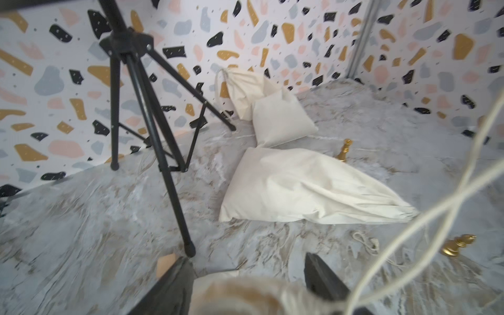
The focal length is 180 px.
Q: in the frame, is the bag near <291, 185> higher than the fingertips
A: yes
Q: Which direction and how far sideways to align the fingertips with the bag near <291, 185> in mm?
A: 71 right
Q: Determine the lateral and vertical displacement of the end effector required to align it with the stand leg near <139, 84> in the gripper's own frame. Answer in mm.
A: 144 left, 70 up
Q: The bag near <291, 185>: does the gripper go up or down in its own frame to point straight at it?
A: down
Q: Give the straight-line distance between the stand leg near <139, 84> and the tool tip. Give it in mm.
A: 248
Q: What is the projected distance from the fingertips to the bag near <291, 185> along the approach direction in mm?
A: 186
